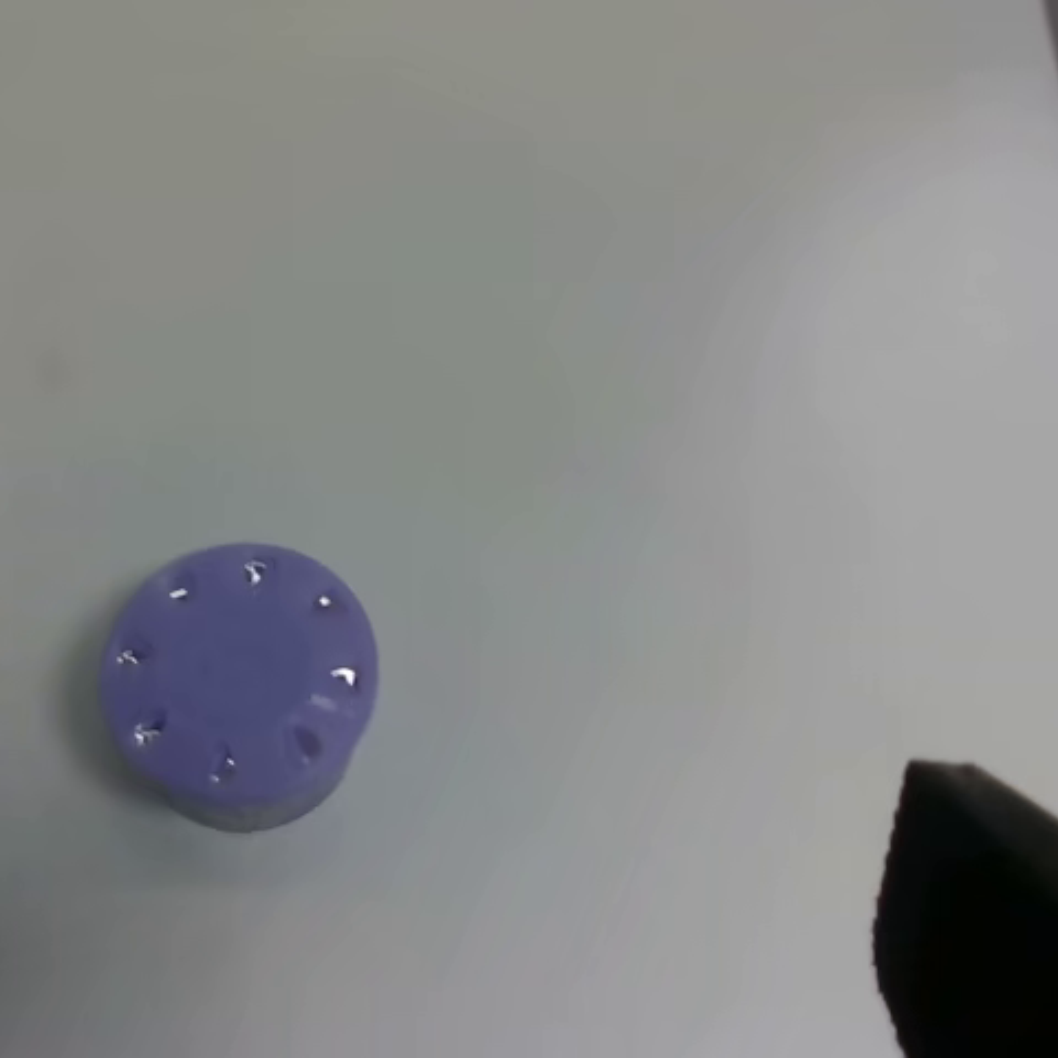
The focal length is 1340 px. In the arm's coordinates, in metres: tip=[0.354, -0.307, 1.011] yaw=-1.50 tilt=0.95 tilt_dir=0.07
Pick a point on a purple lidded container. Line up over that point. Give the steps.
Purple lidded container: pixel (239, 686)
Spot straight below the gripper: below the picture
Offset right in the picture: about -0.035 m
Offset up in the picture: about 0.117 m
Picture right, in the arm's axes = (cos(yaw), sin(yaw)) = (cos(-1.50), sin(-1.50)) = (0.071, -0.997)
Picture up, in the arm's axes = (-sin(yaw), cos(yaw)) = (0.997, 0.071)
Move = offset right * picture right + offset up * picture up = -0.035 * (0.071, -0.997) + 0.117 * (0.997, 0.071) = (0.114, 0.043) m
Target = tip + move = (0.354, -0.307) + (0.114, 0.043) = (0.468, -0.264) m
Length of the move = sqrt(0.114^2 + 0.043^2) = 0.122 m
Lined up before moving (within 0.02 m)? 0.122 >= 0.02, so no
